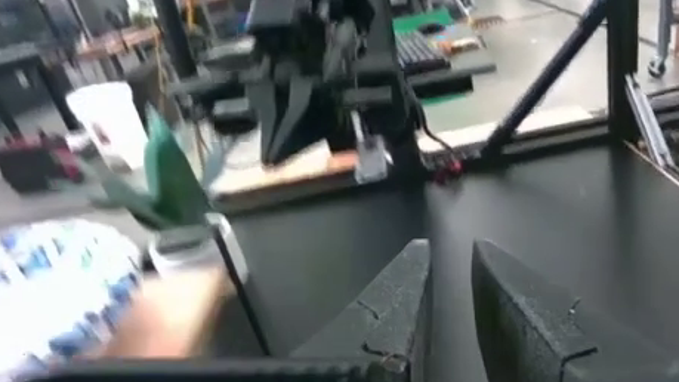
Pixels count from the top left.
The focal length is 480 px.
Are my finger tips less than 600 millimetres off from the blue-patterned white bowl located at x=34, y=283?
yes
